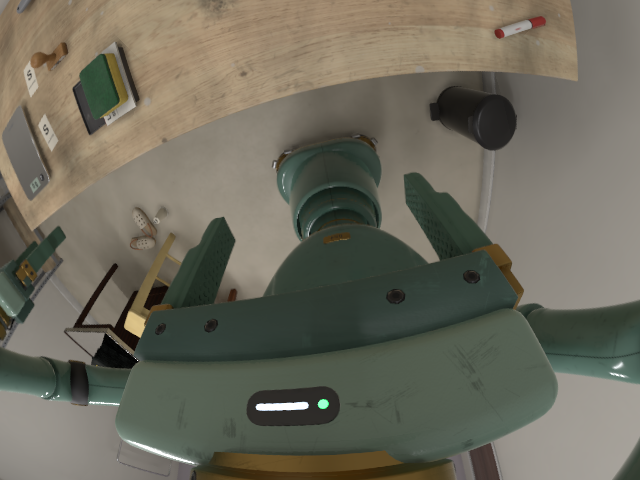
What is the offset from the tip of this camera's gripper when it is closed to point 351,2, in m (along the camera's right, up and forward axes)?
(0.048, 0.312, 0.094)

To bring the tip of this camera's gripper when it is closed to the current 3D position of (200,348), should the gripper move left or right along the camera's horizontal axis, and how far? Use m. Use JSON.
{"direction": "left", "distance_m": 0.028}

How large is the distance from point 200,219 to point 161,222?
11.91 inches

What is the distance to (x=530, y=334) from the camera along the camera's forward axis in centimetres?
3.9

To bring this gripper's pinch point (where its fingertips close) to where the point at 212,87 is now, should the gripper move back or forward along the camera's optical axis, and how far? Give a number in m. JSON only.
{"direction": "forward", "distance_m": 0.161}

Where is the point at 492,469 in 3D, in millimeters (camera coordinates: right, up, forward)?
(1526, -2031, 1221)

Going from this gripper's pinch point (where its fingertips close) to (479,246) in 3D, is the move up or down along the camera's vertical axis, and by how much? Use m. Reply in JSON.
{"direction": "down", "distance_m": 0.021}

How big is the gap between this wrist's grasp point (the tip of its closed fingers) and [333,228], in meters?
0.436

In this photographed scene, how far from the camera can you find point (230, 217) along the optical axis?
1.459m

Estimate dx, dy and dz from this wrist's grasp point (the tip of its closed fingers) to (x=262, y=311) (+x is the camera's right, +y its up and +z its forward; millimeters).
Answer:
(-12, -38, -86)

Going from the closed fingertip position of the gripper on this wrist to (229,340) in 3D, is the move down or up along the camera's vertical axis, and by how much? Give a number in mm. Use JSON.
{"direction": "down", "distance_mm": 45}

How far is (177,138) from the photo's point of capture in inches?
45.23

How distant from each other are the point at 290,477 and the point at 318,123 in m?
1.285

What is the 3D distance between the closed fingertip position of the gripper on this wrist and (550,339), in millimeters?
296

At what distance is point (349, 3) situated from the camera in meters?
0.246

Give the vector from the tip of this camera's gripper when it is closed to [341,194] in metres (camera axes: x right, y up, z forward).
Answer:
(0.070, 0.122, 0.631)

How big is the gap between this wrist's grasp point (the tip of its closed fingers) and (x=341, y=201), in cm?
61.5

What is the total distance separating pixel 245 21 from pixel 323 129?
0.961m

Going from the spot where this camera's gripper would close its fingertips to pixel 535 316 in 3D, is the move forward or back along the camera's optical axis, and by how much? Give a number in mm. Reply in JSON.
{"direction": "forward", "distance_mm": 84}

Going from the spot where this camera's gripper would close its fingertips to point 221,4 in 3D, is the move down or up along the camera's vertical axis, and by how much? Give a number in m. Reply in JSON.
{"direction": "up", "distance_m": 0.316}
